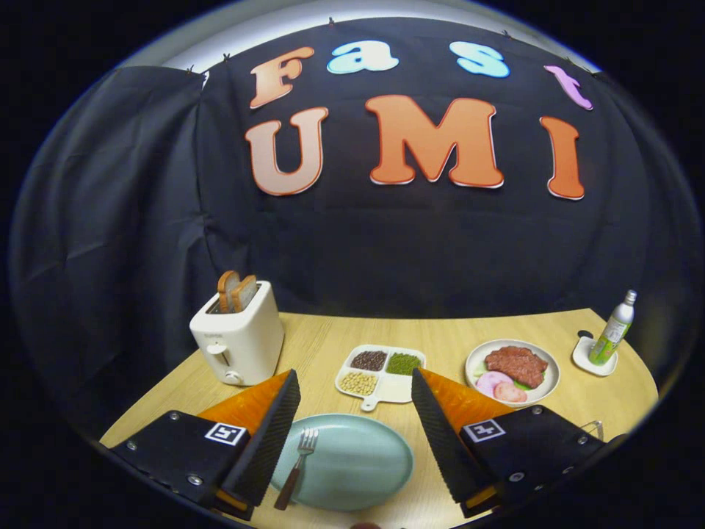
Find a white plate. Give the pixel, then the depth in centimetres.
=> <513, 371>, 33.3cm
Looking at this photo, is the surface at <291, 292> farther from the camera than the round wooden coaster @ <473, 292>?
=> I can't answer that: there isn't a round wooden coaster in the photo.
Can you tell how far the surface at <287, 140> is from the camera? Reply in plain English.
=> That's 62.3cm.
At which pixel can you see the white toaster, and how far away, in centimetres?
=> <239, 339>, 34.1cm
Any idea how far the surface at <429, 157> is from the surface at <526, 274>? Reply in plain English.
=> Roughly 46.9cm in a straight line.
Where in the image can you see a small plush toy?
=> This image doesn't seem to have a small plush toy in it.
